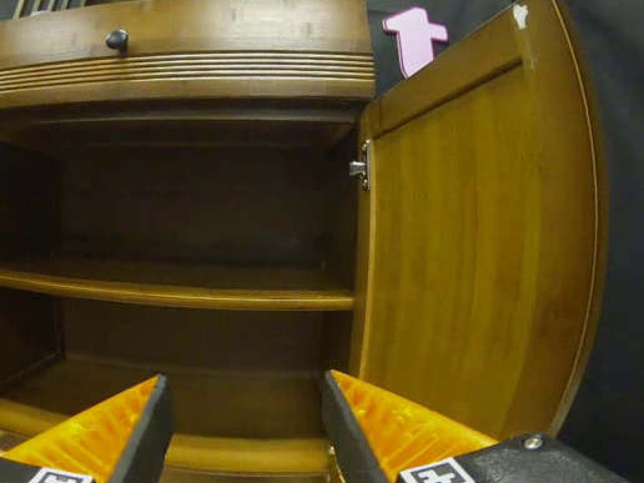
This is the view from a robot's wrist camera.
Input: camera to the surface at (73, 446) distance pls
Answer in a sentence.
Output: The distance between the camera and the surface at (73, 446) comes out to 8.9 centimeters.
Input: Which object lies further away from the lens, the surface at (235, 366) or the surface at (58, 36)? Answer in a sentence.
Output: When the surface at (235, 366) and the surface at (58, 36) are compared by camera distance, the farther is the surface at (235, 366).
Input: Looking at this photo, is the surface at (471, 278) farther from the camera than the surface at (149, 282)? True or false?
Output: false
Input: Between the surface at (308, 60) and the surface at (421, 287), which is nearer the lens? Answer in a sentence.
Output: Checking the surface at (421, 287) against the surface at (308, 60), the one with less depth is the surface at (421, 287).
